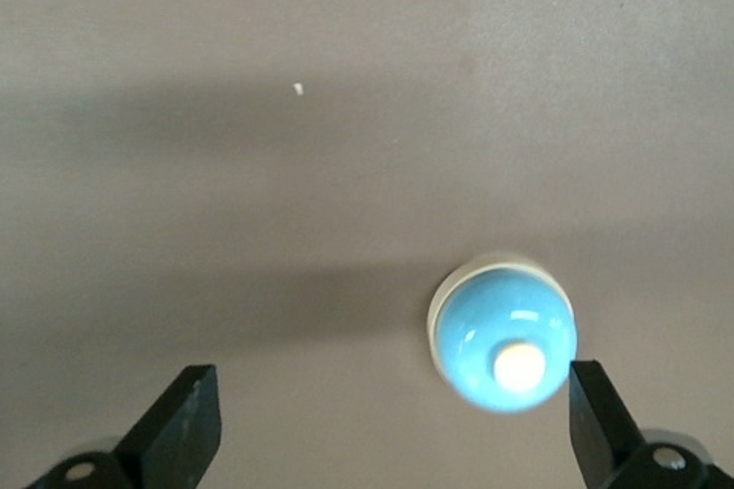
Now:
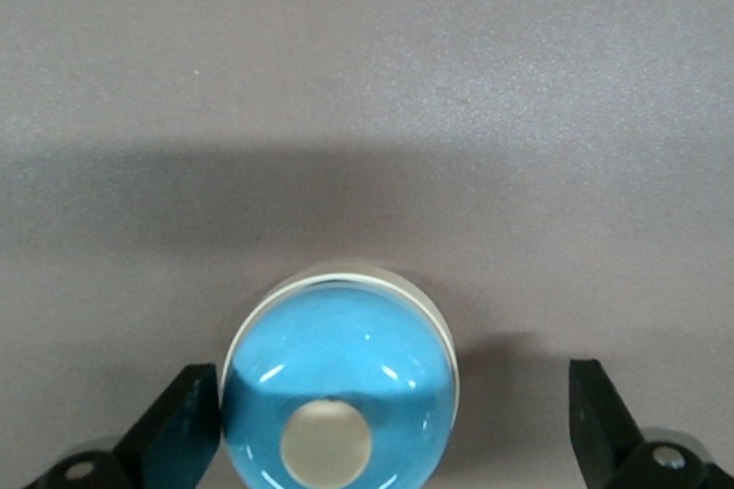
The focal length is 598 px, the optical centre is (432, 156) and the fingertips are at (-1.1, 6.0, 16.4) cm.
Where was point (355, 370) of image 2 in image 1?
[526, 324]
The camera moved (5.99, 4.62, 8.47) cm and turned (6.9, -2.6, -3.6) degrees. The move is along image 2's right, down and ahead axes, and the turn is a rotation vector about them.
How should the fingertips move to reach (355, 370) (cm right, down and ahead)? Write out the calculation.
Match in image 1: (526, 324)
Lens distortion: small
With the camera's turn undone = (526, 324) rotated by (-6.9, 2.6, 3.6) degrees = (545, 413)
Disparity in x = 545 - 355 = 190 px
Pixels from centre = 545 - 432 = 113 px
Depth = (focal length · move right - pixels from centre · move ahead) / disparity = (598 · 5.99 - 113 · 8.47) / 190 = (3582.02 - 957.11) / 190 = 2624.91 / 190 = 13.8 cm
Right of the camera = (x - centre x) · depth / focal length = (355 - 432) · 13.8 / 598 = -1.8 cm
Down from the camera = (y - centre y) · depth / focal length = (370 - 156) · 13.8 / 598 = 4.9 cm
Offset = (right, down, depth) - fingertips = (-1.8, 4.9, 13.8) - (-1.1, 6.0, 16.4) = (-0.7, -1.1, -2.6) cm
Would closing now pinch that exact spot? maybe
